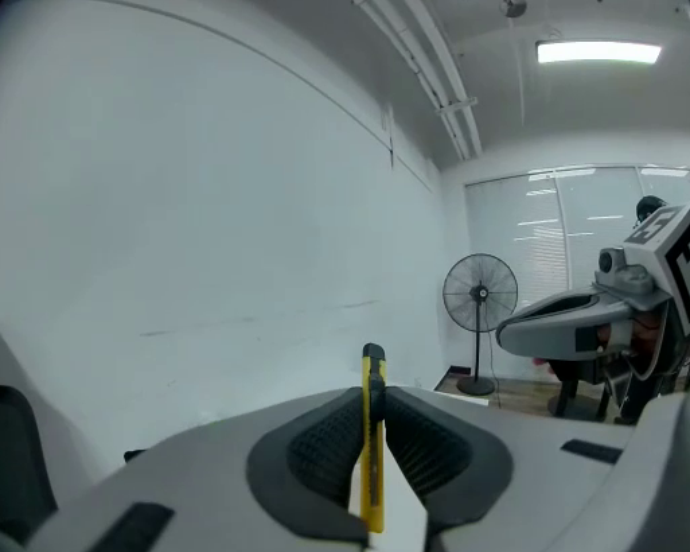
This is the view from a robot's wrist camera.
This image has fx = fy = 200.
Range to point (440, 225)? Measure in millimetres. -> 2217 mm
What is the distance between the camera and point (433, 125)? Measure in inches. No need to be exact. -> 86 in
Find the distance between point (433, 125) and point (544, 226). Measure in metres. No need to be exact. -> 1.90 m
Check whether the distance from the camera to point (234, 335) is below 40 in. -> yes
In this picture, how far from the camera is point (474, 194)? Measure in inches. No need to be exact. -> 88 in
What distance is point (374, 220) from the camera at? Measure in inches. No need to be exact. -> 48 in
